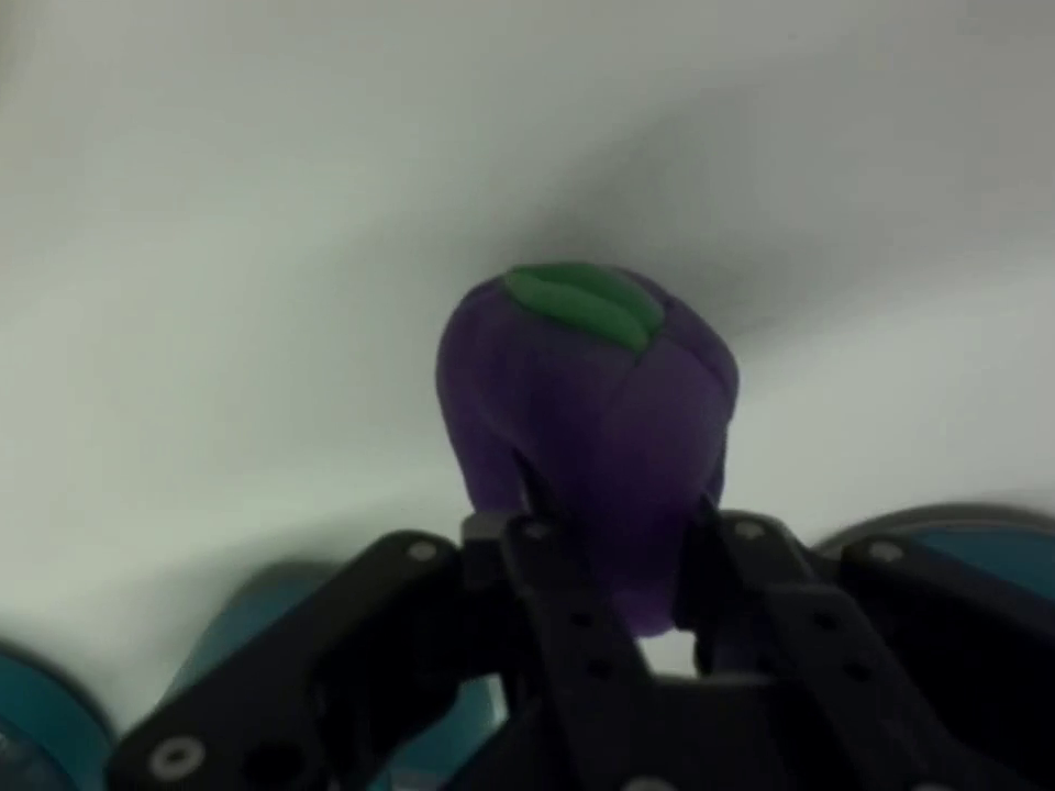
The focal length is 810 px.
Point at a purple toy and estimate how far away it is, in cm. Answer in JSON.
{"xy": [590, 396], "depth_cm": 14.1}
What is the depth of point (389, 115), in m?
0.207
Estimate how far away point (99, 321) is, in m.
0.245
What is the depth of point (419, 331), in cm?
23.2
